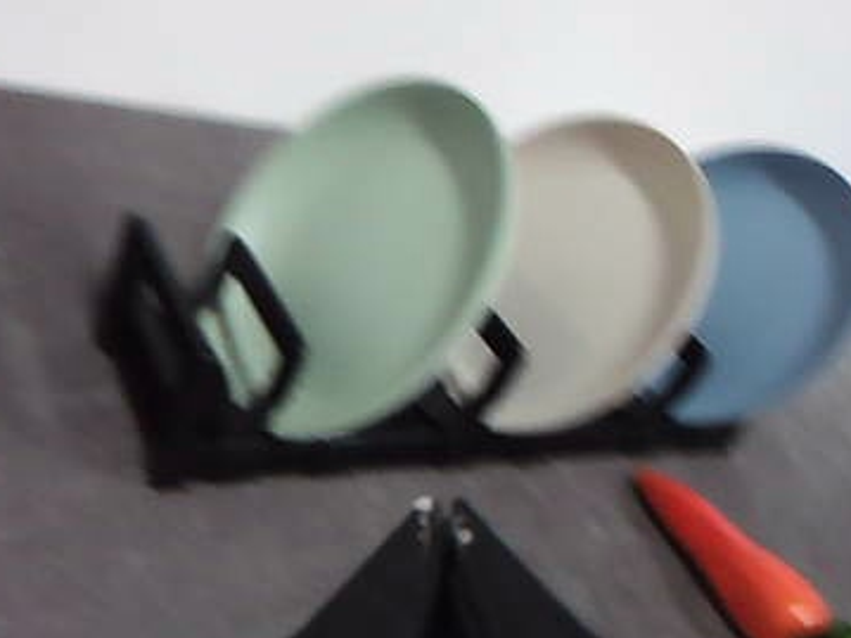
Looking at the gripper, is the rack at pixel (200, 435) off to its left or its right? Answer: left
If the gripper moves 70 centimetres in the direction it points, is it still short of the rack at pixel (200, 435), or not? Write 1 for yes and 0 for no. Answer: 0
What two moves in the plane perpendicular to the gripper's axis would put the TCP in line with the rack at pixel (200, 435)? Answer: left 11.2 centimetres; down 15.3 centimetres
